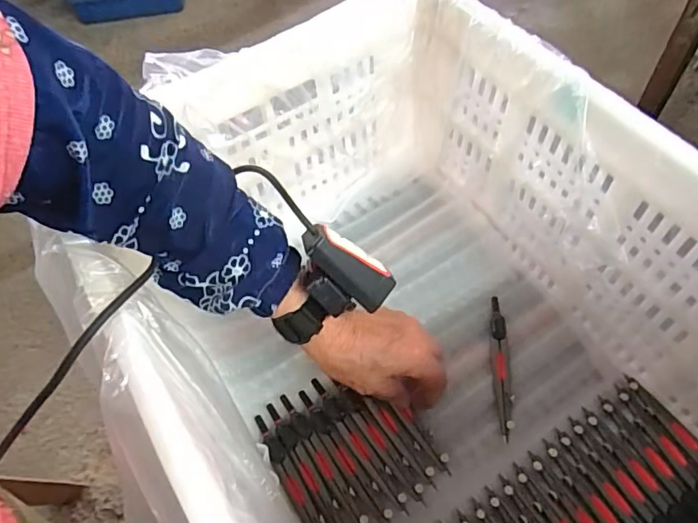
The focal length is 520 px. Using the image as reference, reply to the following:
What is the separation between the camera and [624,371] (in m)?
0.459

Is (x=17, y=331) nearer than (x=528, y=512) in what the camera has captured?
No

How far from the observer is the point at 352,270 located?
0.363 metres

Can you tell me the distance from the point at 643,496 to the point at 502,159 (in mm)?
292

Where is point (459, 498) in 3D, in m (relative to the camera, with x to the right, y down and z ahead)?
(0.088, 0.189, 0.418)

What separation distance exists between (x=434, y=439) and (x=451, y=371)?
6.1 cm

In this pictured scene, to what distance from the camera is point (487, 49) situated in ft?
1.326

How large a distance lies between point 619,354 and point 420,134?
0.926 feet

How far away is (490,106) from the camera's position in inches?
17.24

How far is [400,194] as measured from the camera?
0.580 meters

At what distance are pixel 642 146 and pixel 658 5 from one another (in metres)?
1.139

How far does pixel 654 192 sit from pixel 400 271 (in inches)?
9.30

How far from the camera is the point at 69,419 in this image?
0.808m

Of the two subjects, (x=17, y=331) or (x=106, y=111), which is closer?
(x=106, y=111)

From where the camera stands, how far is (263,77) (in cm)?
40.1

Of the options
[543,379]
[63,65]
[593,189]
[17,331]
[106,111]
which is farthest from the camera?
[17,331]

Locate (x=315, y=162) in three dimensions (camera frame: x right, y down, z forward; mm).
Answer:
(-33, -96, 508)

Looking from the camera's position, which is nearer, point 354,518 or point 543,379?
point 354,518

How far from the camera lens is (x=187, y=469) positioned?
24.1 centimetres

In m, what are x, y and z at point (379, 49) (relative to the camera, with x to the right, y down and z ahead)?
(0.026, -0.178, 0.441)

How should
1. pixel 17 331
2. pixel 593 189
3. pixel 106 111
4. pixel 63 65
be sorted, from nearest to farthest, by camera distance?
pixel 63 65
pixel 106 111
pixel 593 189
pixel 17 331

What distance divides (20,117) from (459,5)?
12.91 inches

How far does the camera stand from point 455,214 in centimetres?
53.1
